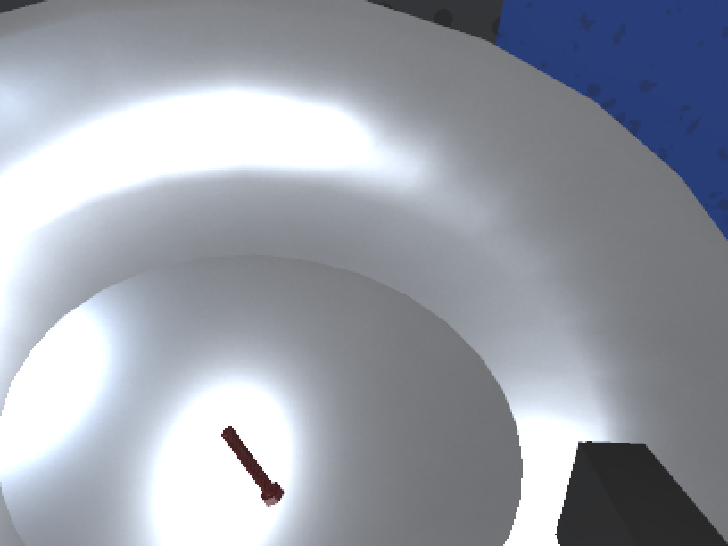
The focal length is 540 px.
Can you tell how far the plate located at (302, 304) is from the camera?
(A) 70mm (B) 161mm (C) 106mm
C
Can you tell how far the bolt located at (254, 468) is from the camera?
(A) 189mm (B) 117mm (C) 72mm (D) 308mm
B
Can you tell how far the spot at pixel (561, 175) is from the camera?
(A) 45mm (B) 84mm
B
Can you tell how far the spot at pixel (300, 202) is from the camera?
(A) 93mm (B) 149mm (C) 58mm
A
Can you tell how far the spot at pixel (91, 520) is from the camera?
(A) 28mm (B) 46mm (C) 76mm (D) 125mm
D
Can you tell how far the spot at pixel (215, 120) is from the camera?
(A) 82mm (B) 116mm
A
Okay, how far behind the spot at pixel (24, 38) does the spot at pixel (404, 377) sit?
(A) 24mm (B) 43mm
B
